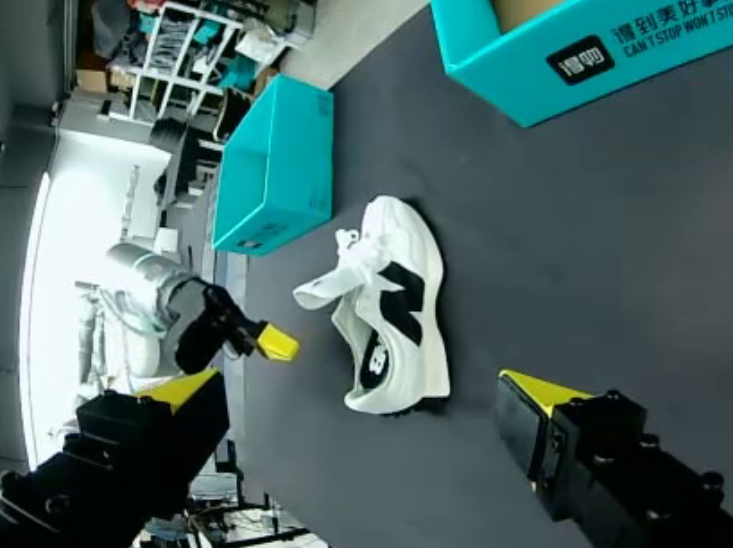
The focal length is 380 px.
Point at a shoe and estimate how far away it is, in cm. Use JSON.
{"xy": [384, 282], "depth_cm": 43.9}
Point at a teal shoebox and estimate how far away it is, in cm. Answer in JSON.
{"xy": [644, 15], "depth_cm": 19.9}
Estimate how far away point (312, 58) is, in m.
2.91
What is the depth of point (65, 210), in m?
3.62
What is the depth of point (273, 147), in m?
0.67
